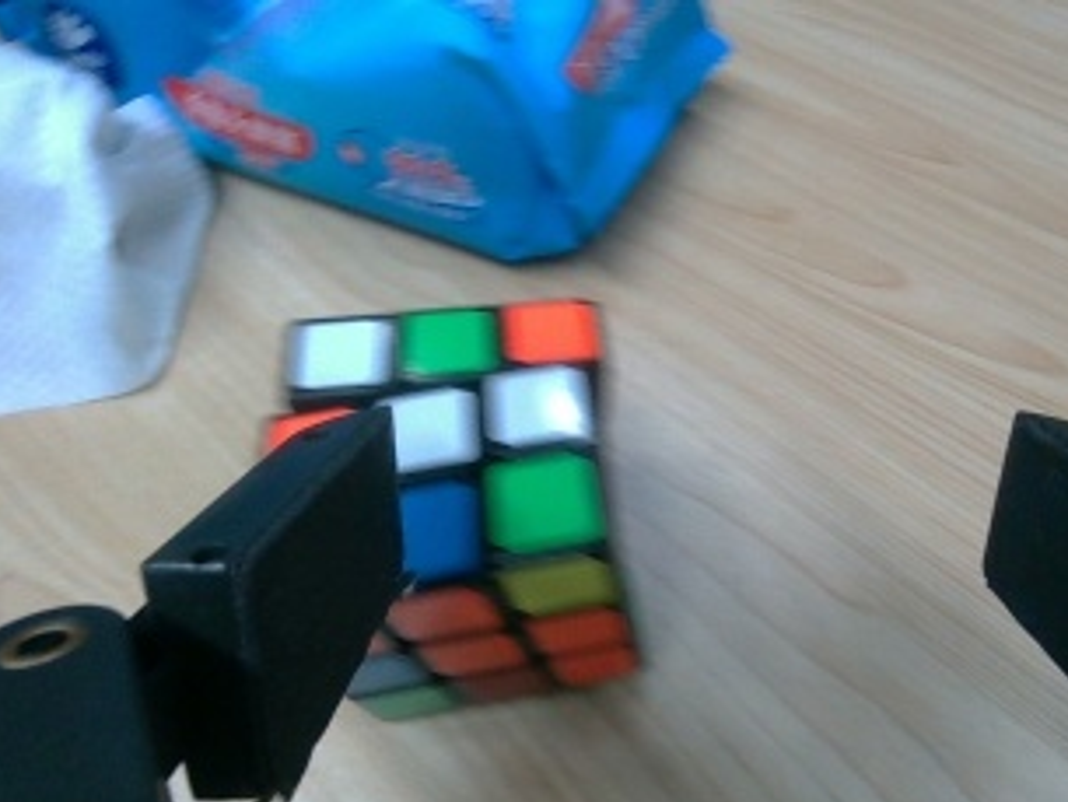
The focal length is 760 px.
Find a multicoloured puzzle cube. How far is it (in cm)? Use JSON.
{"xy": [509, 621], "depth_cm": 13.2}
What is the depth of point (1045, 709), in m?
0.153
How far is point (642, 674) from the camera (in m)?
0.159
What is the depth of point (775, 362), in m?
0.208
